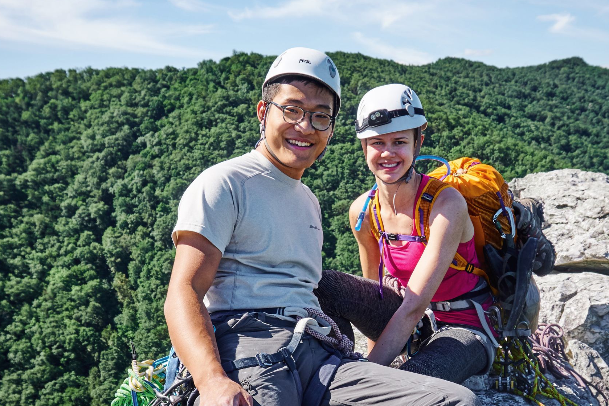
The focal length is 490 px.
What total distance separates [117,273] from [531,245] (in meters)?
43.7

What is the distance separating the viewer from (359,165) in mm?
36966

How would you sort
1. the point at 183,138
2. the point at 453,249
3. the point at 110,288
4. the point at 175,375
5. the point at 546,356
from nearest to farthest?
the point at 175,375 → the point at 453,249 → the point at 546,356 → the point at 110,288 → the point at 183,138

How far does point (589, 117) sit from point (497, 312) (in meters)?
51.4

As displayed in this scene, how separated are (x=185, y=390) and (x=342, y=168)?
3521 centimetres

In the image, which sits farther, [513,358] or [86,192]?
[86,192]

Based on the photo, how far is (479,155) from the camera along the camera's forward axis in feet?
100.0

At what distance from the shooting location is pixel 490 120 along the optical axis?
42.2 metres

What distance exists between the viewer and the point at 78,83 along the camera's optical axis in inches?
2574

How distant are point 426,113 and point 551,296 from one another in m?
32.7

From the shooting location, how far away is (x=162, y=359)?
2.35m

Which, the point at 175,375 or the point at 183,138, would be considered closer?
the point at 175,375

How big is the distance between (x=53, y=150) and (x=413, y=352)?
63.4 m

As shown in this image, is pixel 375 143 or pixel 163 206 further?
pixel 163 206

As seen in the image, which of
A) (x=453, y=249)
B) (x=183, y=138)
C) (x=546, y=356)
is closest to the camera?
(x=453, y=249)

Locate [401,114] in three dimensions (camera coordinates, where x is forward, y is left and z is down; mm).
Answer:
(2900, -580, -530)

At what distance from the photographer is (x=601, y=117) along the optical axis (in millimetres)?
45867

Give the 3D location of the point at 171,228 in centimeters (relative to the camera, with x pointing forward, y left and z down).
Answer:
(4127, 1111, 213)

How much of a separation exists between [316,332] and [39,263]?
50.4 metres

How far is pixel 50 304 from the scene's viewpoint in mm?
41889

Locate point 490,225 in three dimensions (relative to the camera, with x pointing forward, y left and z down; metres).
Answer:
(3.14, -1.21, 0.14)

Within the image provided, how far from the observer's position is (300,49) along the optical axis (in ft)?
7.94

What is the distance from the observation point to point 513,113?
4519 centimetres
